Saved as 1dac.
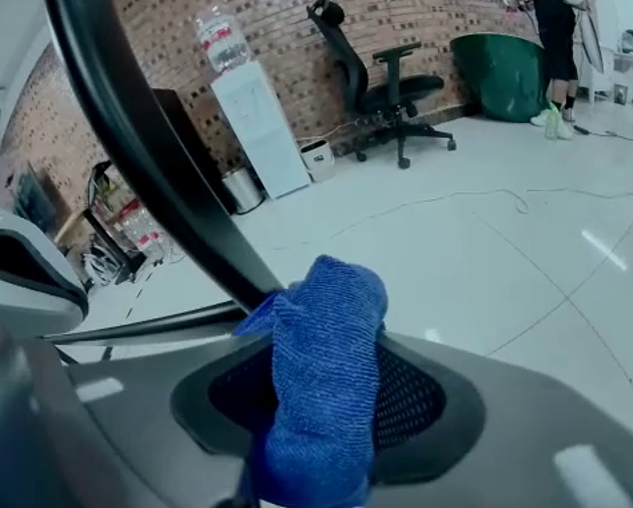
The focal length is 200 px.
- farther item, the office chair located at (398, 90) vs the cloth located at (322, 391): the office chair
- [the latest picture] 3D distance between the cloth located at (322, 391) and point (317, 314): 2.5 cm
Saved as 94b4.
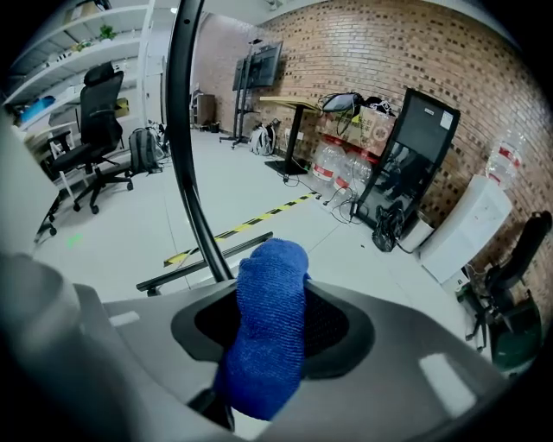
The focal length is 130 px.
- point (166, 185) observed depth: 81.3 cm
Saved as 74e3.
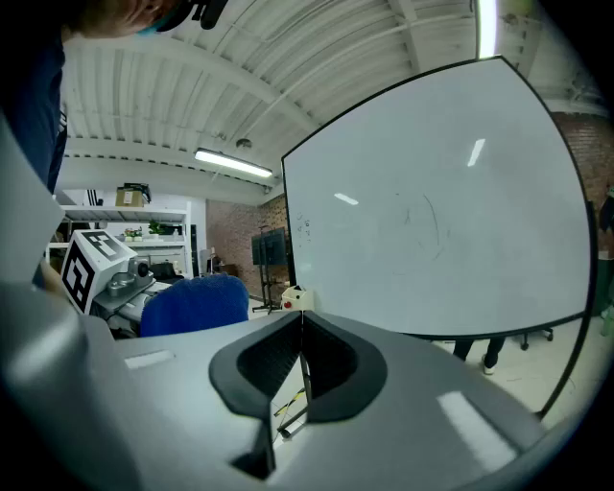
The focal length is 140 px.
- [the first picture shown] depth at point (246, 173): 119.4 cm
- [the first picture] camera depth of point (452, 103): 118.4 cm
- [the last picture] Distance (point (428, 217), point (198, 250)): 657.8 cm
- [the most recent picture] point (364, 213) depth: 45.3 cm
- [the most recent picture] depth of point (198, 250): 506.9 cm
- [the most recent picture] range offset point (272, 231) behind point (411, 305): 233.4 cm
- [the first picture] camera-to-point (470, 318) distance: 37.6 cm
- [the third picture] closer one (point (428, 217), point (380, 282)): point (428, 217)
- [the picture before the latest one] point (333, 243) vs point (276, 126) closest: point (333, 243)
